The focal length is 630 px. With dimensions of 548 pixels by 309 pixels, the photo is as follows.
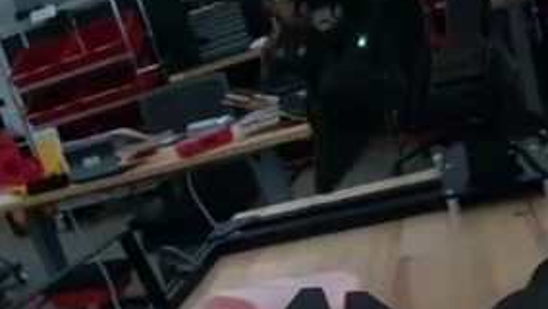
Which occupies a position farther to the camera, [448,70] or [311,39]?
[448,70]

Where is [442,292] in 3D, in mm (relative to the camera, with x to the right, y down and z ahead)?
(158, 129, 571)

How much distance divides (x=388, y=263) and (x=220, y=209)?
94.73 inches

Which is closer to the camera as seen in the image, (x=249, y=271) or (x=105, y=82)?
(x=249, y=271)

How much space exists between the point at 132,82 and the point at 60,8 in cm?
86.9

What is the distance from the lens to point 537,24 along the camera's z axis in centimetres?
349.7

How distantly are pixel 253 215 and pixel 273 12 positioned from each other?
0.483 m

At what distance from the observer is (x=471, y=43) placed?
705 mm

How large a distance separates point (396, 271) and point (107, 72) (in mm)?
5058

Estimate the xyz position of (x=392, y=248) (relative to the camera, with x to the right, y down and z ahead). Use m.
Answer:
(0.138, 0.109, 0.718)

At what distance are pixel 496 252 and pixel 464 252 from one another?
0.035 metres

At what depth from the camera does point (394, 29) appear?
55.3 centimetres

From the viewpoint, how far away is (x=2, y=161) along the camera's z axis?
3200 mm

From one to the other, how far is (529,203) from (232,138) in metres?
1.945

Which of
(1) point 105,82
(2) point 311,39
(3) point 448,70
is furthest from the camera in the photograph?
(1) point 105,82

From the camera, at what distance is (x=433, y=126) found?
0.752 m

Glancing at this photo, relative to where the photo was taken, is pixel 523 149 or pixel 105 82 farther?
pixel 105 82

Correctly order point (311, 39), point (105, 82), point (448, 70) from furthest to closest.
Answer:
point (105, 82) > point (448, 70) > point (311, 39)

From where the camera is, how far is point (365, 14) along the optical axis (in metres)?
0.537

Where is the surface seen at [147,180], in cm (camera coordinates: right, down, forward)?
(-52.2, 11.2, 259.2)

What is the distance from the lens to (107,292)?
3154 mm

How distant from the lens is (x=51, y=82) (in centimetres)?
537.1

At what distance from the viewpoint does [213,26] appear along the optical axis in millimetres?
5458
